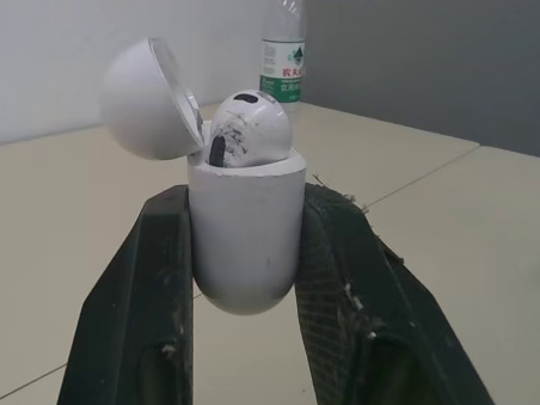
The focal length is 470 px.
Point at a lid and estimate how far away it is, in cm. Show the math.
Position in the image: (149, 111)
Opposite edges: (121, 54), (172, 158)
Size in the image = sqrt((172 - 121)**2 + (158 - 54)**2) = 116 px
Actual size ~ 1.9 cm
Distance = focal length * actual size / size in the image = 470 * 1.9 / 116 = 7.7 cm
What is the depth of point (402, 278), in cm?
6.6
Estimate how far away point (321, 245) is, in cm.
7.3
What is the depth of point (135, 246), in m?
0.071
